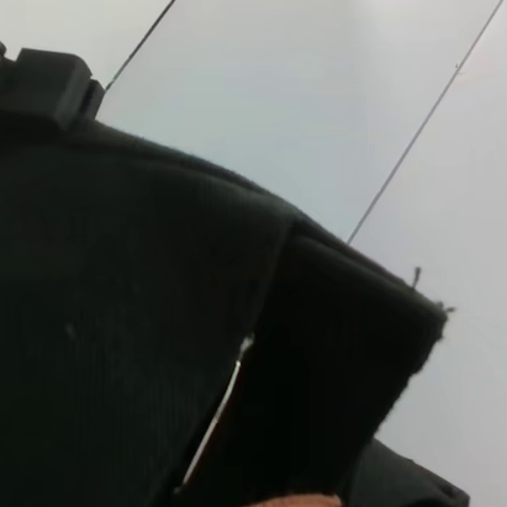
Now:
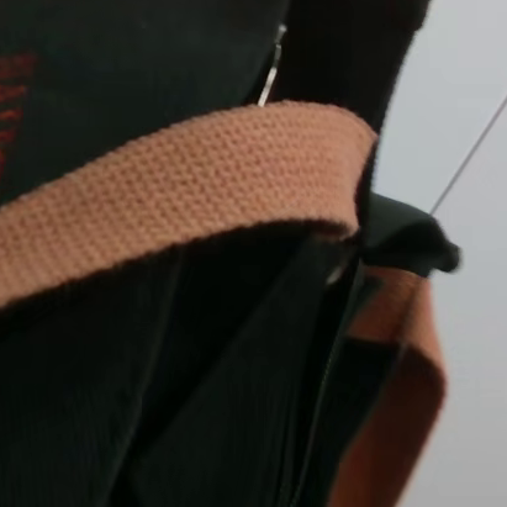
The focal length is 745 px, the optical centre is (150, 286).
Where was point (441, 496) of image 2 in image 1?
out of view
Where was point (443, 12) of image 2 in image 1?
[293, 161]
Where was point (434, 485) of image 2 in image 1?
out of view
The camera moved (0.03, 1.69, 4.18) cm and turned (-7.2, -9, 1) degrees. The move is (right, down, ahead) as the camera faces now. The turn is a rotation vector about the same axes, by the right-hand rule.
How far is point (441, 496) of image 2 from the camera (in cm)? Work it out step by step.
Same point in image 1: out of view, so can't triangulate
Depth by eye ≈ 49.7 cm
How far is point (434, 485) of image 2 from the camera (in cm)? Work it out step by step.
Same point in image 1: out of view, so can't triangulate
Depth by eye ≈ 50.2 cm
